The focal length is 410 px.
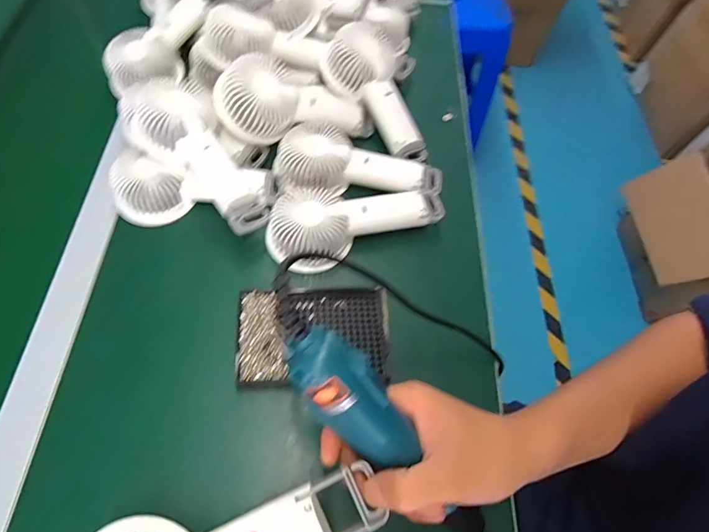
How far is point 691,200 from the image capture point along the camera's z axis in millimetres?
1072

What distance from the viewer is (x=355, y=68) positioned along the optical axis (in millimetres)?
491

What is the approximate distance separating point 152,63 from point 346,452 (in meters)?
0.509

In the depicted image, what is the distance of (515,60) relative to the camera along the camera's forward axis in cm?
175.4

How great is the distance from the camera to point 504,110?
1.664 m

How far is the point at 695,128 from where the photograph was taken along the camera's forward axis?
1.536 metres

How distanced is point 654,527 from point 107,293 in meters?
0.561

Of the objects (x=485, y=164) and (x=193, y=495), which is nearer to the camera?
(x=193, y=495)

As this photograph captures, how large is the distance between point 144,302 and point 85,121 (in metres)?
0.716

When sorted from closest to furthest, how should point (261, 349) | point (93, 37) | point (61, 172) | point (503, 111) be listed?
1. point (261, 349)
2. point (61, 172)
3. point (93, 37)
4. point (503, 111)

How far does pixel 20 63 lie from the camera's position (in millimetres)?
849

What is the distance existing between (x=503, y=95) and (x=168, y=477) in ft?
5.580

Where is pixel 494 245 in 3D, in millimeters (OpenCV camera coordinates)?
(595, -84, 1840)

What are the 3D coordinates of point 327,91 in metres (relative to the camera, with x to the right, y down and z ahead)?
(-0.034, -0.208, 0.506)

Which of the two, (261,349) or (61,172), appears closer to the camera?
(261,349)

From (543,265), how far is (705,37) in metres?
0.782

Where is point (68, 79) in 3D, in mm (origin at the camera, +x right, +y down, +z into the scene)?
(-665, -433, 932)

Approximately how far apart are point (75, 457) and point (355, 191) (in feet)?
1.307

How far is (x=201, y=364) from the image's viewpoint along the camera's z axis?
1.656 feet

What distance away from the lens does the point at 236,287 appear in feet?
1.795

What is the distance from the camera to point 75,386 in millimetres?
422

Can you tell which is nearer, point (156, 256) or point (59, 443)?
point (59, 443)

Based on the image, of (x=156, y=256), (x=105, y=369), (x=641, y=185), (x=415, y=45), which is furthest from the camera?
(x=641, y=185)
